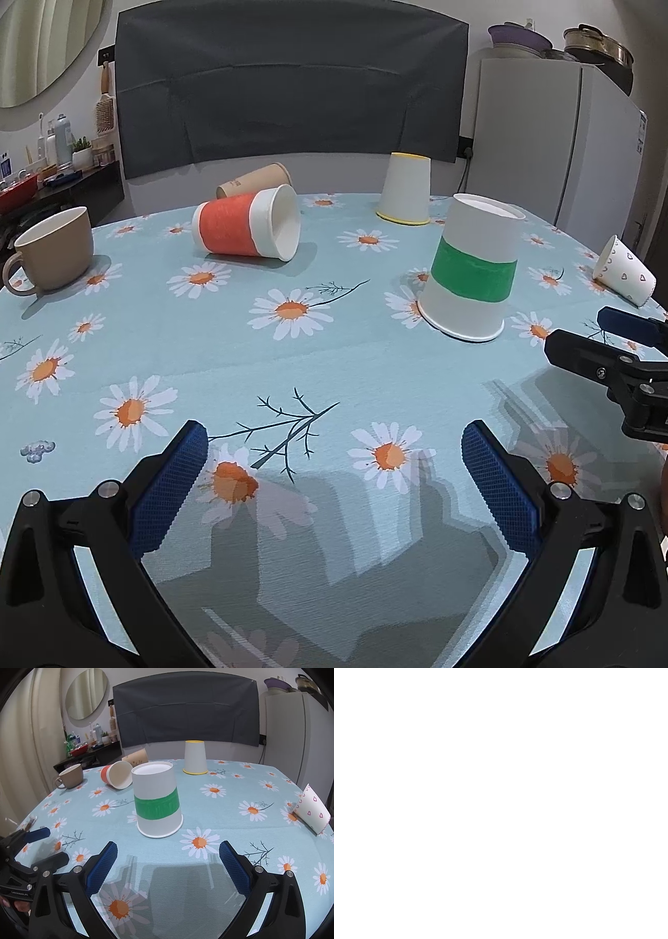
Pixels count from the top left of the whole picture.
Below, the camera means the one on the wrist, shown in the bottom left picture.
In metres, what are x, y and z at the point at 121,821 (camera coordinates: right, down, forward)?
(-0.078, 0.025, 0.218)

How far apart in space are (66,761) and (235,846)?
1279 millimetres

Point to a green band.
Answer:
(156, 801)

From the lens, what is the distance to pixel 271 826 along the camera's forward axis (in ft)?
0.543

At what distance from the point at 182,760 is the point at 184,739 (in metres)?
0.527

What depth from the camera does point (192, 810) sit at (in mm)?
224

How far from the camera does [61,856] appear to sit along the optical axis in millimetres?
104

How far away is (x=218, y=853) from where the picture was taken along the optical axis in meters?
0.149

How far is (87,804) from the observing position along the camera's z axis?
277 mm

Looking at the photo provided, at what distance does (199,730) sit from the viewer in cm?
80.7

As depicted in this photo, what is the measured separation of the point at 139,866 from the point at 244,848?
0.464ft

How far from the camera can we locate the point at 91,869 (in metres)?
0.068

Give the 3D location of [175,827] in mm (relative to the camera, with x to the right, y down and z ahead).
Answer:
(14, 29, 185)

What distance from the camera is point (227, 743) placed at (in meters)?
0.822

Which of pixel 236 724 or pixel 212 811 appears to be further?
pixel 236 724

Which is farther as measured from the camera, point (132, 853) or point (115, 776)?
point (115, 776)

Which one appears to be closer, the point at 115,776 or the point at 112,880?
the point at 112,880

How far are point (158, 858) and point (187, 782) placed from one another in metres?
0.214
